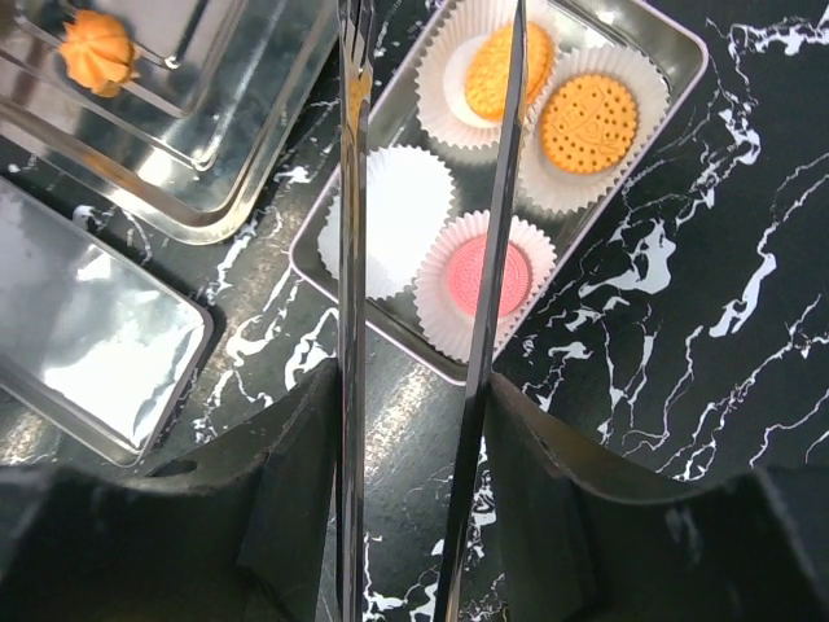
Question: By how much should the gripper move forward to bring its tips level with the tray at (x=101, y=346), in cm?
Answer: 11.5 centimeters.

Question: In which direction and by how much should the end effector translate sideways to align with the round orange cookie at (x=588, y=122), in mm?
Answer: 88 millimeters to the right.

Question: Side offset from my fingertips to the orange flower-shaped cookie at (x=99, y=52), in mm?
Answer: 186 millimeters to the left.

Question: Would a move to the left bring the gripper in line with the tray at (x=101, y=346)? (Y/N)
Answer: Y.

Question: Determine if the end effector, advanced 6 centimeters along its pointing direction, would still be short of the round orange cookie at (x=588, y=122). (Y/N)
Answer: Y.

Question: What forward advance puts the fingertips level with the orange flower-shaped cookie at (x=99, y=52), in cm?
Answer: 22.8 centimeters.

